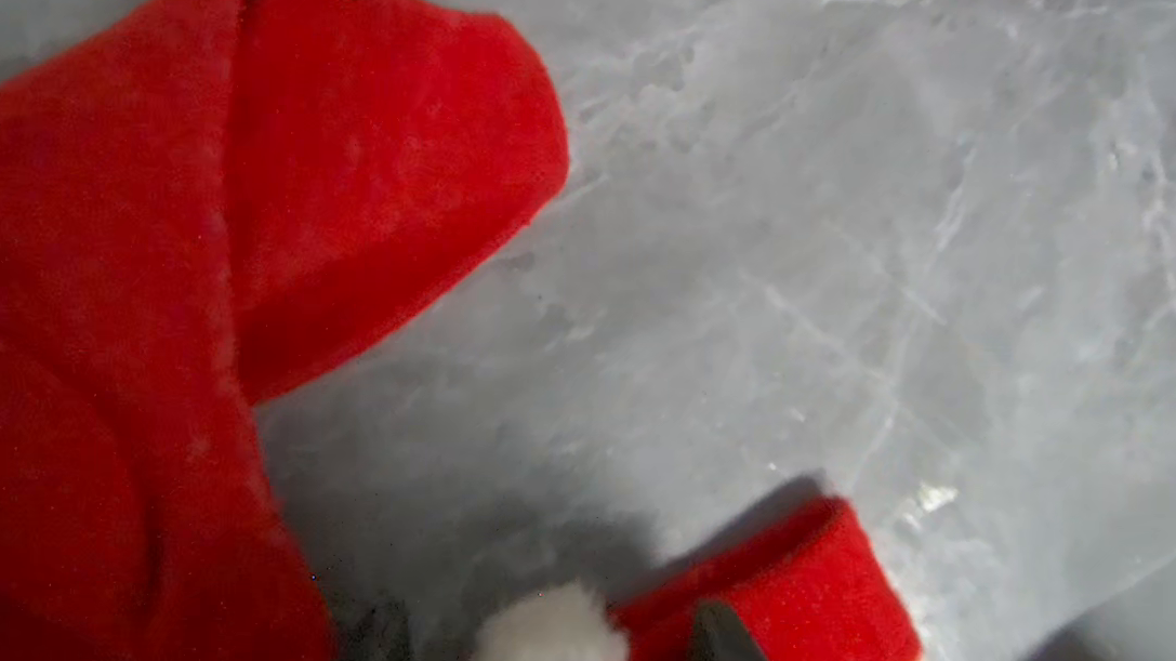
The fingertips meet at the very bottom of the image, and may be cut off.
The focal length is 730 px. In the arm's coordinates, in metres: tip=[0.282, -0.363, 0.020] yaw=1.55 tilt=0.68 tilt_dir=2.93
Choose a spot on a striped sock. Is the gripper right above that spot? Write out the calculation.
Striped sock: at (830, 567)
Spot straight below the gripper: (564, 640)
Error right in the picture ≈ 0.036 m
Error up in the picture ≈ 0.008 m
Picture right, in the arm's axes = (cos(yaw), sin(yaw)) = (cos(1.55), sin(1.55)) = (0.021, 1.000)
Picture up, in the arm's axes = (-sin(yaw), cos(yaw)) = (-1.000, 0.021)
Move = error right × picture right + error up × picture up = 0.036 × (0.021, 1.000) + 0.008 × (-1.000, 0.021) = (-0.007, 0.036) m
Target = tip + move = (0.282, -0.363) + (-0.007, 0.036) = (0.275, -0.327) m
Length of the move = √((-0.007)² + 0.036²) = 0.037 m
Lined up (within 0.02 m)? 0.037 ≥ 0.02, so no
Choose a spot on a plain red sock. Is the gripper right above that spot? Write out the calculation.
Plain red sock: at (67, 276)
Spot straight below the gripper: (564, 640)
Error right in the picture ≈ -0.059 m
Error up in the picture ≈ 0.043 m
Picture right, in the arm's axes = (cos(yaw), sin(yaw)) = (cos(1.55), sin(1.55)) = (0.021, 1.000)
Picture up, in the arm's axes = (-sin(yaw), cos(yaw)) = (-1.000, 0.021)
Move = error right × picture right + error up × picture up = -0.059 × (0.021, 1.000) + 0.043 × (-1.000, 0.021) = (-0.044, -0.058) m
Target = tip + move = (0.282, -0.363) + (-0.044, -0.058) = (0.238, -0.421) m
Length of the move = √((-0.044)² + (-0.058)²) = 0.073 m
Lined up (within 0.02 m)? 0.073 ≥ 0.02, so no
